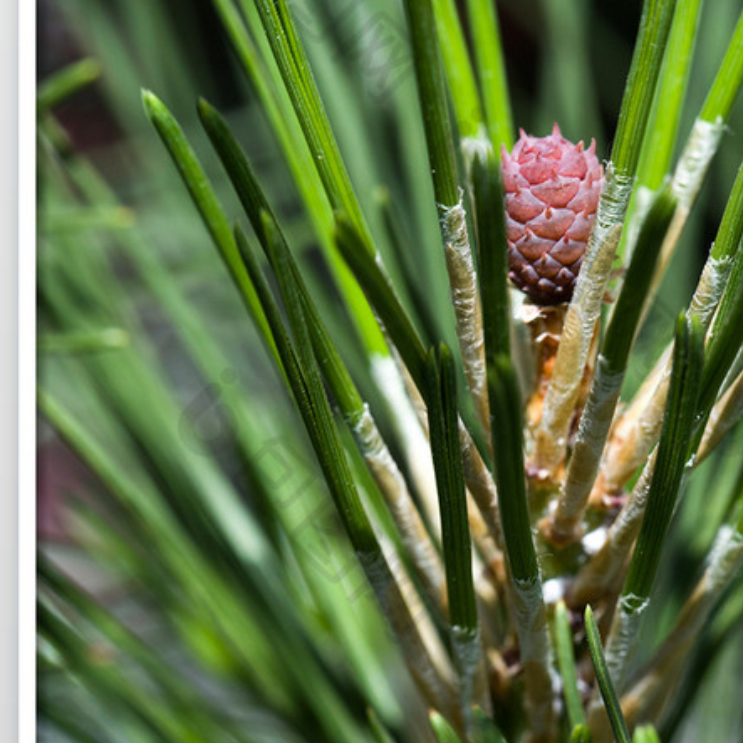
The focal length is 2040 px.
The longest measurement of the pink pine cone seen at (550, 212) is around 1 centimeter.
